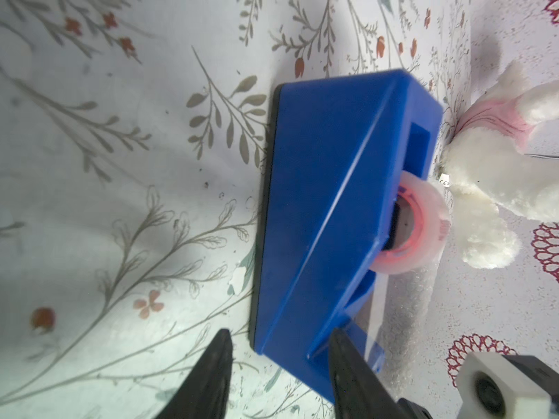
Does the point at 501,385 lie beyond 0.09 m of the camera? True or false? true
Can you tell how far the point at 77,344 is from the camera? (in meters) around 0.08 m
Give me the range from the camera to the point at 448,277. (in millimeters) around 691 mm
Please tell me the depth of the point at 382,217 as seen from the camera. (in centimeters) around 9 cm
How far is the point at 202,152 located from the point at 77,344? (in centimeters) around 8 cm
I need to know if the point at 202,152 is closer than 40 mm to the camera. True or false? false
